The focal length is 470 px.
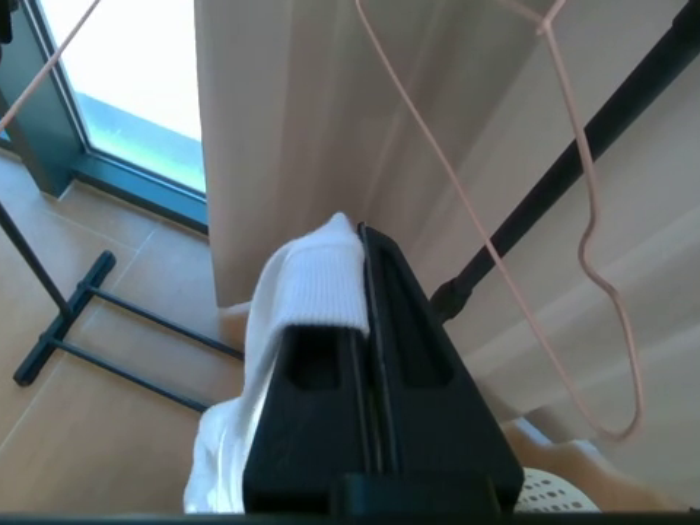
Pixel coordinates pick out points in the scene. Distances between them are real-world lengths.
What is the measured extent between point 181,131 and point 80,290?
1.722ft

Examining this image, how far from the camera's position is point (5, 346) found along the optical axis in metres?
1.089

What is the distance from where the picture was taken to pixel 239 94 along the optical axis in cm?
71.0

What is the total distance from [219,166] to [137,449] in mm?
694

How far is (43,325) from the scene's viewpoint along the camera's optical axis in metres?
1.139

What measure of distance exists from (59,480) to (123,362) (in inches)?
11.49

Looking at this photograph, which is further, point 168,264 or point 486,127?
point 168,264

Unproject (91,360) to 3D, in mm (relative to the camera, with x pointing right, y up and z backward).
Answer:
(-647, -246, -1121)

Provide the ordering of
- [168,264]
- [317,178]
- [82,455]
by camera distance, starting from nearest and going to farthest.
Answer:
[317,178] < [82,455] < [168,264]

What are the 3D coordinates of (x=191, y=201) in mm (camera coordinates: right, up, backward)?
(-478, 182, -1383)

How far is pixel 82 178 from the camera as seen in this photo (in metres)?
1.393

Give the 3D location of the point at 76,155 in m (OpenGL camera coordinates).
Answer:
(-0.860, 0.337, -1.405)

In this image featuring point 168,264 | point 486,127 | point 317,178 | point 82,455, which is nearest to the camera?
point 486,127

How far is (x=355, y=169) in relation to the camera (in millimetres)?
780

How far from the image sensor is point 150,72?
116.6 centimetres

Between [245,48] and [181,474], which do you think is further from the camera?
[181,474]

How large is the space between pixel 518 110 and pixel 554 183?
0.242m

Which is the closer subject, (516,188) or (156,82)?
(516,188)

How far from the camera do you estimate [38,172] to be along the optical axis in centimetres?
130.3

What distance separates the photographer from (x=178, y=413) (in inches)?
43.84

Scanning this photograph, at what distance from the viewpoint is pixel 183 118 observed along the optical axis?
1.271 metres

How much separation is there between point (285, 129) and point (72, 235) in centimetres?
88.4

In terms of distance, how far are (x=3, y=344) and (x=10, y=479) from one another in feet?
1.066
